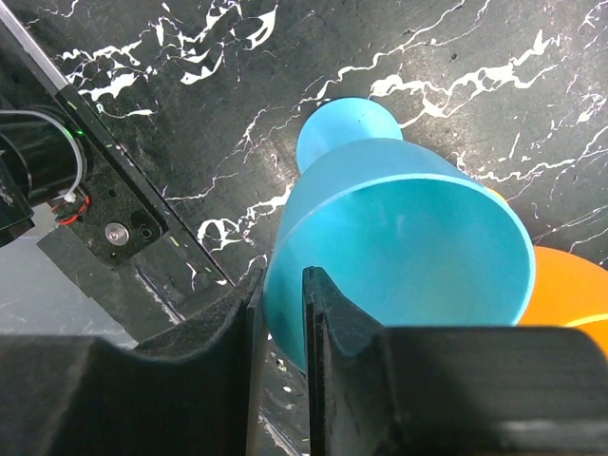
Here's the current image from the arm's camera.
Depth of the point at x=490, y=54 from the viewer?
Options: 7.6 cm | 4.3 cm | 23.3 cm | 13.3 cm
23.3 cm
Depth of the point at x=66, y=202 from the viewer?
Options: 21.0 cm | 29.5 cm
29.5 cm
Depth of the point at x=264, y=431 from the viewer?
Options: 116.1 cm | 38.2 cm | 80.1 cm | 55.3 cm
38.2 cm
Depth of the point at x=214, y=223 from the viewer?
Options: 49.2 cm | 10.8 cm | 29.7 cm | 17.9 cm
29.7 cm
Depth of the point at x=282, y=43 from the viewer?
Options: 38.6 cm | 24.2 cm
24.2 cm
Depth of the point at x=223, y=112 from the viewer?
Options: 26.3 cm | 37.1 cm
26.3 cm
